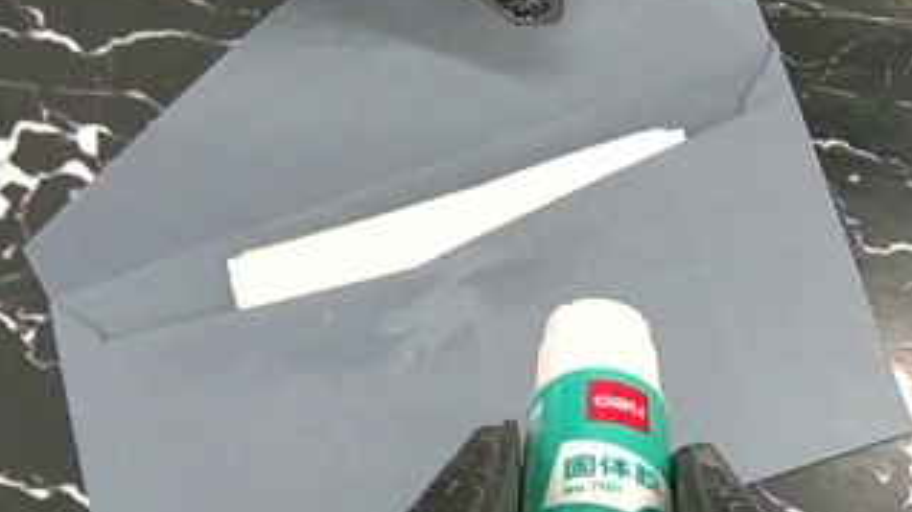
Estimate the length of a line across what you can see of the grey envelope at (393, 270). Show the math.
Actual size ≈ 21.8 cm
Edge pixels: (65, 366), (808, 150)
Size in pixels = sqrt((808 - 65)^2 + (366 - 150)^2) = 774 px
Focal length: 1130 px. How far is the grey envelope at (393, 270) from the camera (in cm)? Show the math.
Depth = focal length * actual size / size in pixels = 1130 * 21.8 / 774 = 31.8 cm
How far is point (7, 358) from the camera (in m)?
0.325
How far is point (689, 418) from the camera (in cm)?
29.0
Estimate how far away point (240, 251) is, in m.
0.318
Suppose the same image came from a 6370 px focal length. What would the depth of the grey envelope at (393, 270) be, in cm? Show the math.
Depth = focal length * actual size / size in pixels = 6370 * 21.8 / 774 = 179.4 cm
